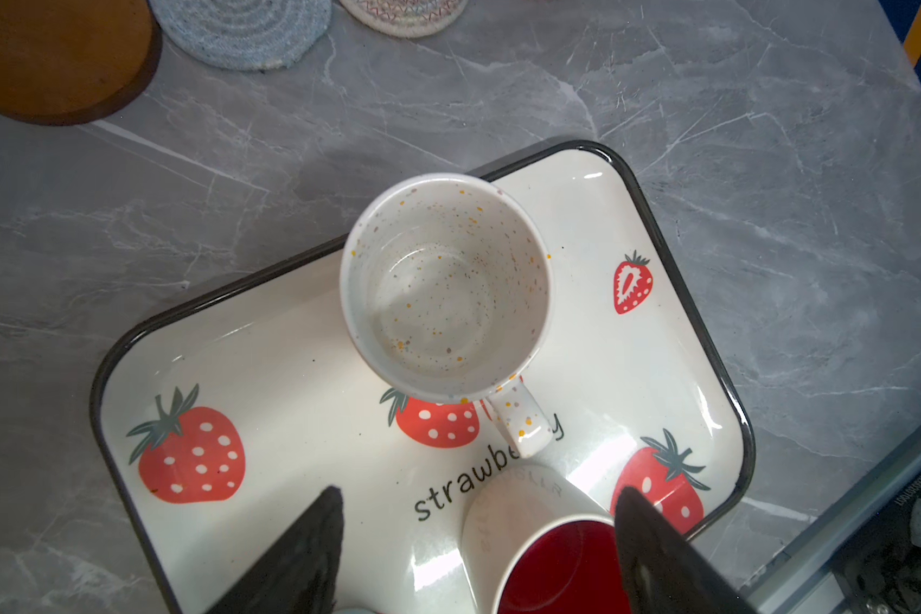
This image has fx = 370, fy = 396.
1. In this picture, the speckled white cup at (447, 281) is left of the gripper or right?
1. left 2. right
1
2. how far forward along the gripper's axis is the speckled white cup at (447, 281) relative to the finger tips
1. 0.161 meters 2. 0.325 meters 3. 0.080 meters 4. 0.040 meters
1
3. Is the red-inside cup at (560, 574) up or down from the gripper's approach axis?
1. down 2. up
1
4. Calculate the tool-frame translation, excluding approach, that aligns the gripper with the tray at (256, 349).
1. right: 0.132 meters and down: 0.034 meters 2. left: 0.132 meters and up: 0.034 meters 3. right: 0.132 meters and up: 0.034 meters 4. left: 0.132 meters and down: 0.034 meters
4
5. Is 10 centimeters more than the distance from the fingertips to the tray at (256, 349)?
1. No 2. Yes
1
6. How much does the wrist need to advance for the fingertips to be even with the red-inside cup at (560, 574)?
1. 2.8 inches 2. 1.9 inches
1
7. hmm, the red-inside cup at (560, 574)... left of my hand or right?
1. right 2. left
1
